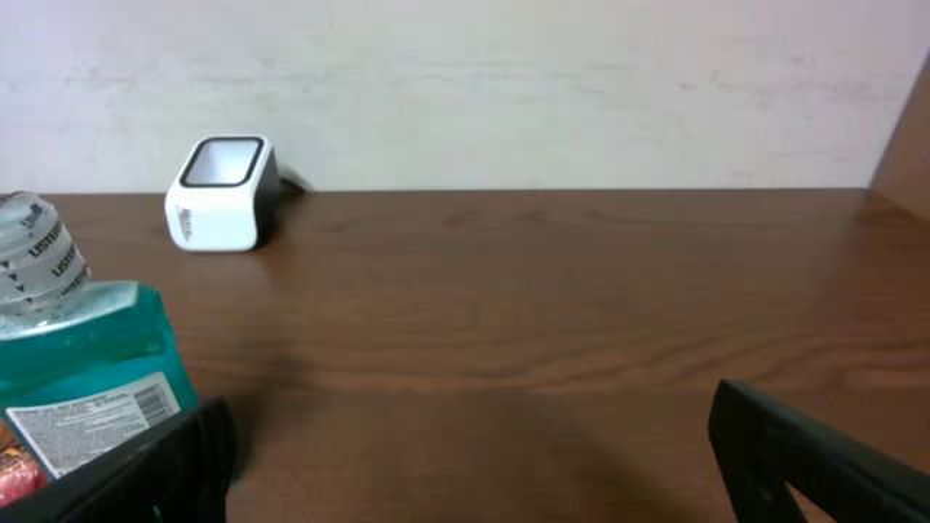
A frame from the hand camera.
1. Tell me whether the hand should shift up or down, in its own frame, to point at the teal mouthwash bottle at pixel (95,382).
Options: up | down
down
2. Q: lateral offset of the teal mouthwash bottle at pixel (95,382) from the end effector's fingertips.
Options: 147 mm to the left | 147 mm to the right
147 mm to the left
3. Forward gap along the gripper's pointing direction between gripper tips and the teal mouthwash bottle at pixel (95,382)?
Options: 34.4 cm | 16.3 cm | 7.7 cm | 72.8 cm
7.7 cm
